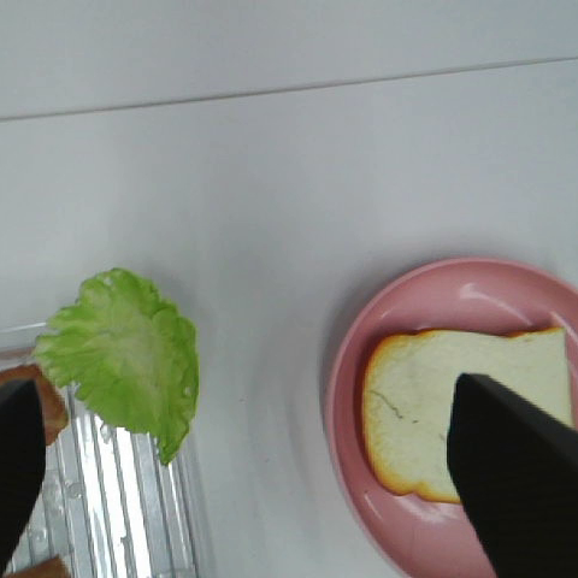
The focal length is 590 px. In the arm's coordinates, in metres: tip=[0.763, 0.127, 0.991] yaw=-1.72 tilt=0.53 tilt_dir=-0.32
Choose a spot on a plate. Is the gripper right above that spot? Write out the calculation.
Plate: pixel (487, 295)
Where the gripper would land: (202, 383)
Gap right in the image ≈ 0.188 m
Gap up in the image ≈ 0.056 m
Image right, in the arm's axes = (cos(yaw), sin(yaw)) = (cos(-1.72), sin(-1.72)) = (-0.149, -0.989)
Image up, in the arm's axes = (-sin(yaw), cos(yaw)) = (0.989, -0.149)
Move = gap right × image right + gap up × image up = 0.188 × (-0.149, -0.989) + 0.056 × (0.989, -0.149) = (0.027, -0.194) m
New position = tip + move = (0.763, 0.127) + (0.027, -0.194) = (0.790, -0.067) m
Length of the move = √(0.027² + (-0.194)²) = 0.196 m
Lined up (within 0.02 m)? 0.196 ≥ 0.02, so no
